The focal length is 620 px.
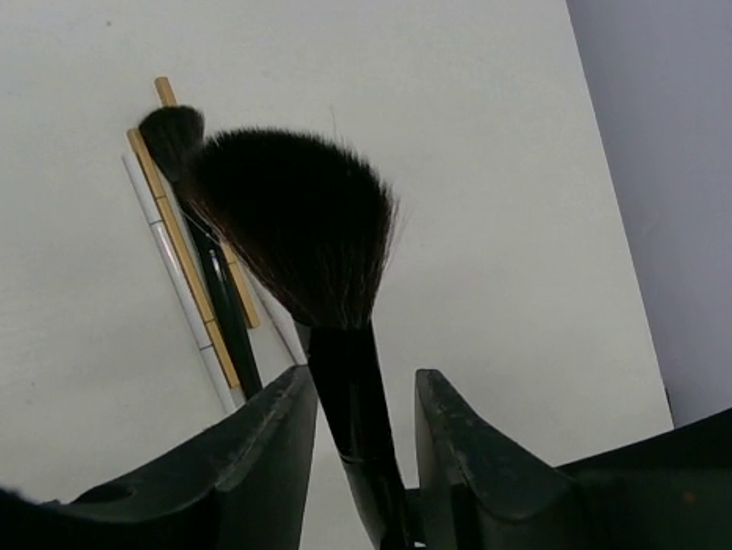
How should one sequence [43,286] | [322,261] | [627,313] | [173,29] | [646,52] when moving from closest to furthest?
[322,261], [43,286], [173,29], [627,313], [646,52]

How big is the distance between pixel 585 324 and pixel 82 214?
0.447 metres

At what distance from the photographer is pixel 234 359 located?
346 mm

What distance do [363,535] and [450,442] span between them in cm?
31.9

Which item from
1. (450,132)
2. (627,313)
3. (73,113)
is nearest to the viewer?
(73,113)

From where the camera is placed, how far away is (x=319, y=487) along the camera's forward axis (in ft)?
1.208

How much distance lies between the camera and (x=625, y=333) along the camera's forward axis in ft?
2.038

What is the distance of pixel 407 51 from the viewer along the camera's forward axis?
0.497 metres

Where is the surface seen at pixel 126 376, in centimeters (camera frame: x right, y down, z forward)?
(-12.2, 5.2, 31.4)

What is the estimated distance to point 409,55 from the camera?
0.497m

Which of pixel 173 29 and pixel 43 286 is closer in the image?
pixel 43 286

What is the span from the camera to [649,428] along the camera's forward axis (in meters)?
0.620

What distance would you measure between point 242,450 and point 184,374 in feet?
0.843

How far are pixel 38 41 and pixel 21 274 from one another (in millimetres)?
122

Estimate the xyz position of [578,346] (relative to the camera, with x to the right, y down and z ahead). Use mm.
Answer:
(199, 67, 565)

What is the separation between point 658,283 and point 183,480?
71.3cm

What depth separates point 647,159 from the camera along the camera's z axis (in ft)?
2.249

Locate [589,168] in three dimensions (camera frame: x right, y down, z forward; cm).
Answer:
(23.4, -11.0, 63.8)

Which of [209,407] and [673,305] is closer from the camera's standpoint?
[209,407]

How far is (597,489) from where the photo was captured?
0.109 feet

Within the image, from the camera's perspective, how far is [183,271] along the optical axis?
342mm

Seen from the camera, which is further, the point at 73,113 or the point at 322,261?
the point at 73,113

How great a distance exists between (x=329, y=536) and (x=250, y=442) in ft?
0.993
